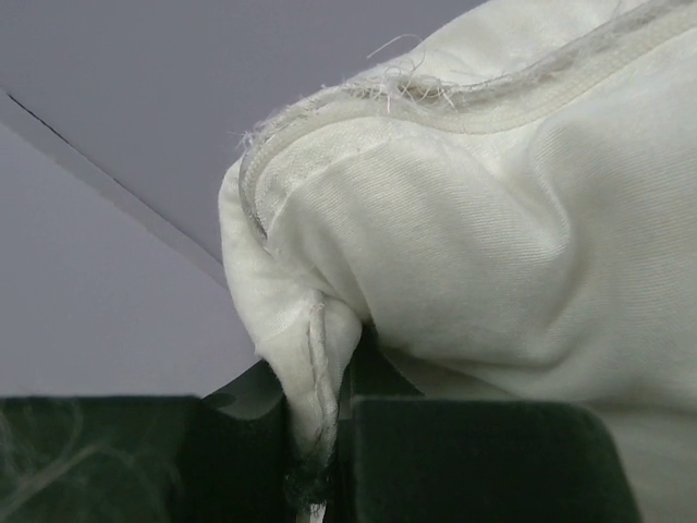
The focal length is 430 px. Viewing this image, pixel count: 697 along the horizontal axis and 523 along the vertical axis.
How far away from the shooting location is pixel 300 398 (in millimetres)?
79

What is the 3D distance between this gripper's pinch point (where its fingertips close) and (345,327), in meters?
0.046

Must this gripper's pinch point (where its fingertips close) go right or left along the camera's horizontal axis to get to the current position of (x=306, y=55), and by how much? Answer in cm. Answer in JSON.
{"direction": "left", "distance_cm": 3.8}

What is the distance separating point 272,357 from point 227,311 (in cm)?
61.0

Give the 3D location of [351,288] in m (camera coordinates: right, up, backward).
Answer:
(0.000, -0.005, -0.105)

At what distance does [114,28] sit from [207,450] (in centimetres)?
44.8

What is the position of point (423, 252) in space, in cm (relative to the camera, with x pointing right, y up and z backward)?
(1.7, 0.4, -10.1)

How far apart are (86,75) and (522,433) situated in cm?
48.8

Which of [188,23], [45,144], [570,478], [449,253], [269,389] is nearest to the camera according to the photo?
[570,478]

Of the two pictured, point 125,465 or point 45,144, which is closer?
point 125,465

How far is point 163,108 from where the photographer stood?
0.433 m

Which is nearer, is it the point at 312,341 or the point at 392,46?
the point at 312,341

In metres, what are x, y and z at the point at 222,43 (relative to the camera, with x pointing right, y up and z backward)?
(-0.121, 0.208, -0.393)

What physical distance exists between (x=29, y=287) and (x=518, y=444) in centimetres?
45.4

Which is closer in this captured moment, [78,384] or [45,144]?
[78,384]

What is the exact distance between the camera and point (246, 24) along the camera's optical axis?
38.4cm

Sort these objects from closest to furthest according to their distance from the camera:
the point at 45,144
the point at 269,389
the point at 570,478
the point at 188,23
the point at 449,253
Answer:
the point at 570,478
the point at 269,389
the point at 449,253
the point at 188,23
the point at 45,144

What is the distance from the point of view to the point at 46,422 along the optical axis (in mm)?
32

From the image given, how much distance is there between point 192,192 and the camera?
521 mm

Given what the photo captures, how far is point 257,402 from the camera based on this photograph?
0.239ft

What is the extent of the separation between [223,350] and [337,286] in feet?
1.833

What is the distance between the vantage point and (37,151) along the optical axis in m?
0.434

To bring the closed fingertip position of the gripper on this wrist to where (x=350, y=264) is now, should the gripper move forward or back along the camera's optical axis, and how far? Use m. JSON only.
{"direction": "back", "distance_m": 0.048}

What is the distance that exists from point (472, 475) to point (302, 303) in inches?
2.92

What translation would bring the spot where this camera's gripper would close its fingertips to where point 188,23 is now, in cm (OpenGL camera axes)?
(-13.8, 23.5, -22.6)

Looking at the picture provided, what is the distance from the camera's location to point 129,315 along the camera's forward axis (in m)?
0.473

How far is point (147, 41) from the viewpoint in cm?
38.2
